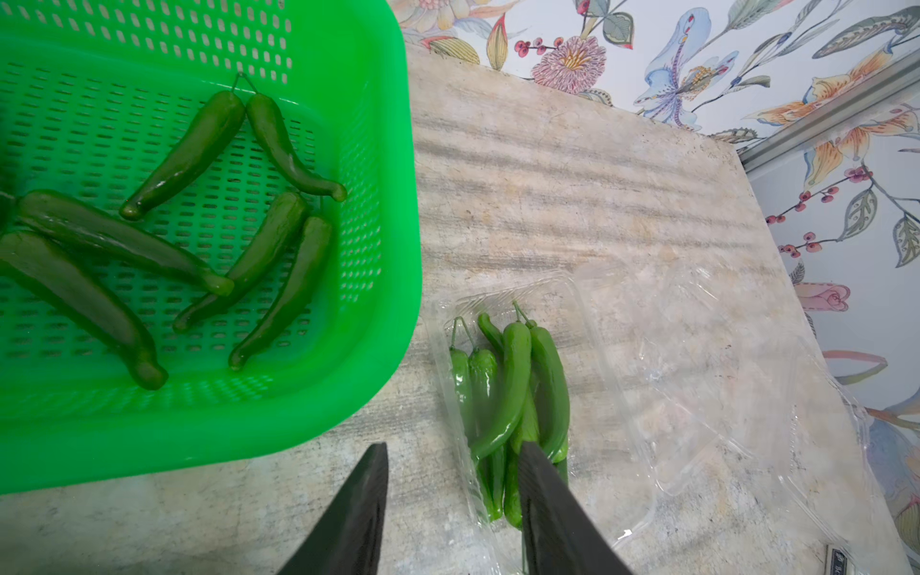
Operator: Which way should I jog the tool to line it up with the peppers located at (513, 398), left or right? Reply in plain English.
Robot: Right.
Operator: Question for the scene: gripper goes 40 millimetres ahead in its facing direction — is the peppers located at (513, 398) still beyond it? True or false?
Robot: true
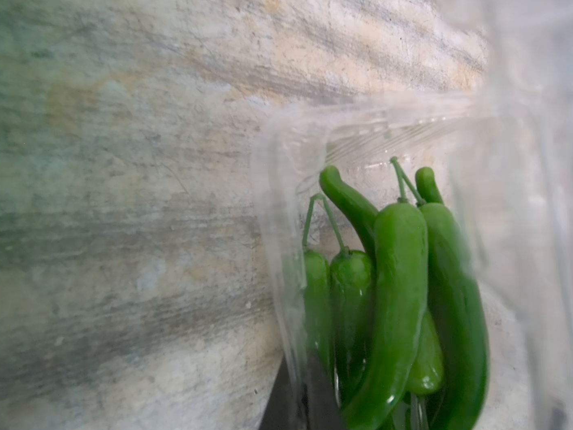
Operator: Which way should I jog the tool to line it up with the small green peppers located at (396, 311), left or right? Reply in plain English.
Robot: Right.
